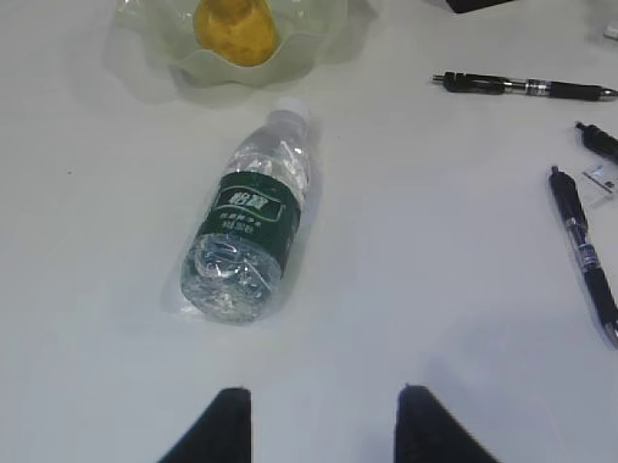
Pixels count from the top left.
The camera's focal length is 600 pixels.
The yellow pear at pixel (235, 29) is on the left or the right of the end effector? Looks like left.
How far off are the gripper fingertips from the bottle at pixel (233, 267)? Looks like 248 mm.
From the camera, how far is the yellow pear at pixel (235, 29)? About 496 mm from the camera.
Homework: in the wrist camera image, how far above or below the gripper axis is the yellow pear at pixel (235, 29)? A correction of 81 mm up.
